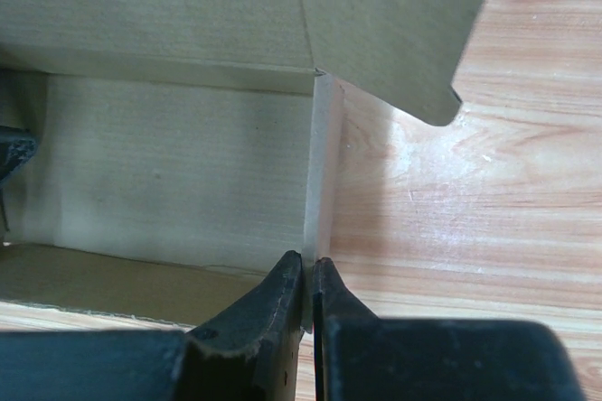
In which direction and by how much should the end effector translate sideways to align with the box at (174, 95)?
Answer:
Left 62 mm
Where along the depth axis is the box, counting from the camera?
Answer:
176 mm
